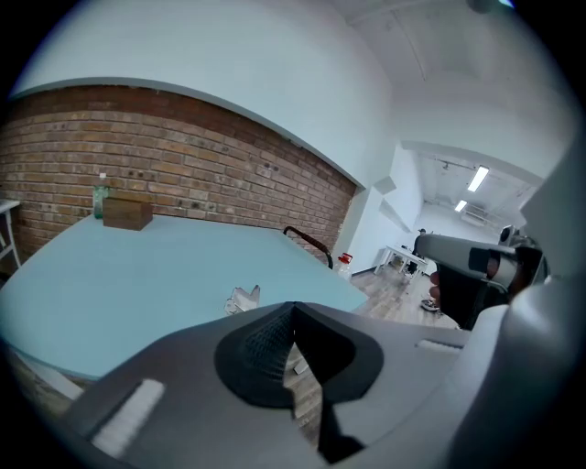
The picture puts point (325, 157) at a depth of 0.94 meters.
Comparing the red brick wall seen at (182, 155) with point (374, 310), the nearer to the camera is the red brick wall seen at (182, 155).
Point (374, 310) and the red brick wall seen at (182, 155) are 2.40 meters apart.
The distance between the lens and point (413, 297) is 2.17 meters.
In this photo, of point (176, 321) and point (271, 175), the one closer to the camera is point (176, 321).
In this photo, of point (356, 229) and point (396, 286), the one closer to the camera is point (356, 229).
